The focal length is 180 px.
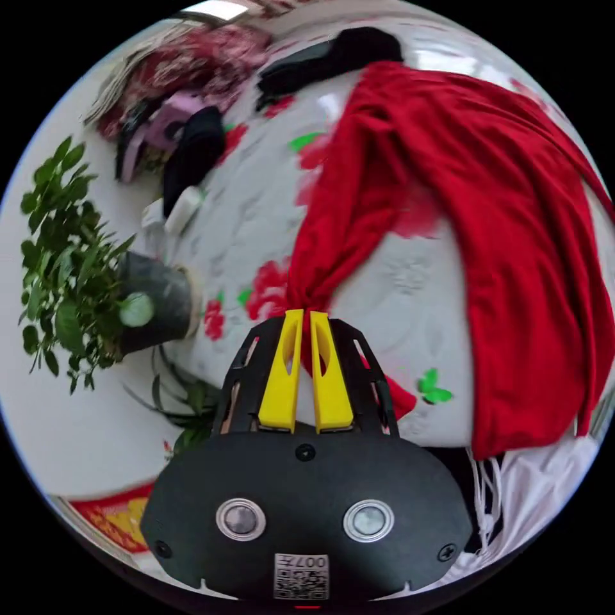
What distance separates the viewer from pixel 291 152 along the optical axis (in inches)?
7.33

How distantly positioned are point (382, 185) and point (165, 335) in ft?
1.264

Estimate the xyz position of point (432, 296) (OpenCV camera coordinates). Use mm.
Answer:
(103, -13, 129)

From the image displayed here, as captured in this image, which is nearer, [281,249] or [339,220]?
[339,220]

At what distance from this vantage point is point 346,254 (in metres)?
0.166

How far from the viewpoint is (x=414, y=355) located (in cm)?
13.6

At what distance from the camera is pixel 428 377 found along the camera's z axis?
130 millimetres

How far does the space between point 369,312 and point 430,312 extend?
0.179ft

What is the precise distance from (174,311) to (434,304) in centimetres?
35.5

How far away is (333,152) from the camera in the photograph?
15.1 cm

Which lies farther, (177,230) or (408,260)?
(177,230)

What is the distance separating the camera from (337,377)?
0.252 feet

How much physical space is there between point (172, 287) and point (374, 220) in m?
0.311

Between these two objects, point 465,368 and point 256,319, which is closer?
point 465,368

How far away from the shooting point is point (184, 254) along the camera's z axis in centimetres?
34.7

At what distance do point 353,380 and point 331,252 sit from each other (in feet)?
0.413

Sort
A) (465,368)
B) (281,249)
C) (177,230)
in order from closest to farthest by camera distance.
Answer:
1. (465,368)
2. (281,249)
3. (177,230)

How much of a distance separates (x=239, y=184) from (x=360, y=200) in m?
0.210

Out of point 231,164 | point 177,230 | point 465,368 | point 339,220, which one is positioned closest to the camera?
point 465,368

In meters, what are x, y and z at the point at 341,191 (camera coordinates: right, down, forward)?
(0.033, -0.123, 0.158)

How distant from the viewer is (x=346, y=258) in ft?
0.548

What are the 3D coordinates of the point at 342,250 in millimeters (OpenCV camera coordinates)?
(32, -60, 166)

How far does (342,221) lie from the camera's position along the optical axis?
16.3 centimetres
